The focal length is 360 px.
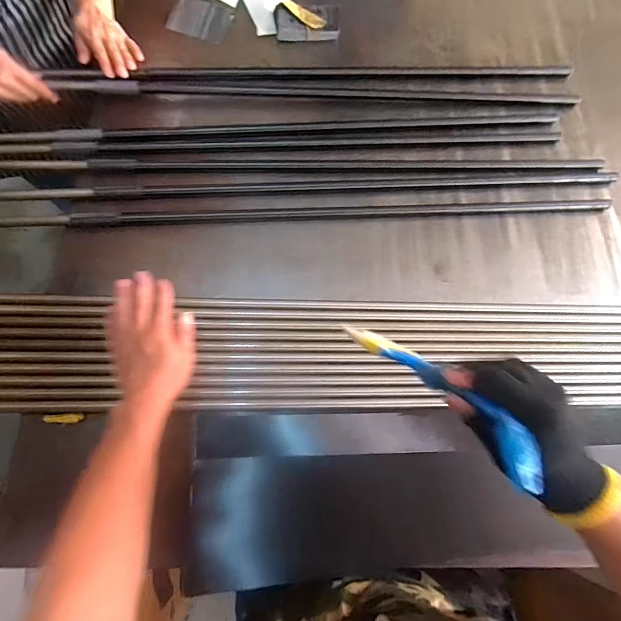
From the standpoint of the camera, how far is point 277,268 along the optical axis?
0.593 metres

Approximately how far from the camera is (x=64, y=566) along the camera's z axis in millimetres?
275

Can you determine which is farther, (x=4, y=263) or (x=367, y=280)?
(x=4, y=263)

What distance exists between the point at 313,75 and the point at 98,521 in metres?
0.779

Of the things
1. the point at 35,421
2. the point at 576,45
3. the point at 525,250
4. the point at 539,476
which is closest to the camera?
the point at 539,476

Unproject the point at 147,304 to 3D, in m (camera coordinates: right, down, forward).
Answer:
(-0.207, -0.008, 0.461)

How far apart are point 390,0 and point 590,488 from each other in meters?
1.230

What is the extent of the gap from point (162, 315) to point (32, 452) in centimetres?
26.4

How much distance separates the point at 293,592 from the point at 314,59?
91.7cm

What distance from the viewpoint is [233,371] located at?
496 mm

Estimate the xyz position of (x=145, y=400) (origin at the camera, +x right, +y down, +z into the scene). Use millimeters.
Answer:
(-180, 99, 395)

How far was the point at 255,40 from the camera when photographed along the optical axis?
72.9 centimetres

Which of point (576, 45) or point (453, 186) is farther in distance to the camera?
point (576, 45)

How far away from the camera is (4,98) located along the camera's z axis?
60.4 centimetres

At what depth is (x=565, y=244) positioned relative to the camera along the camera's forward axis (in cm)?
61.1

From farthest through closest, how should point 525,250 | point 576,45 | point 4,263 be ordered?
point 4,263 > point 576,45 > point 525,250

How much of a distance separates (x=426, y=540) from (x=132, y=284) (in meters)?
0.558

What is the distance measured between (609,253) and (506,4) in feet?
2.048

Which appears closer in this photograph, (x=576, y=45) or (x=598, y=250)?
(x=598, y=250)

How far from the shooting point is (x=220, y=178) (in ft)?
2.110

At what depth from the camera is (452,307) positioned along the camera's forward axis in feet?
1.866

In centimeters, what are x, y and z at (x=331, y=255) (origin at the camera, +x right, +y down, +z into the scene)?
(3.5, -9.0, 60.1)

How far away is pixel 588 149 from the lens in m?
0.674
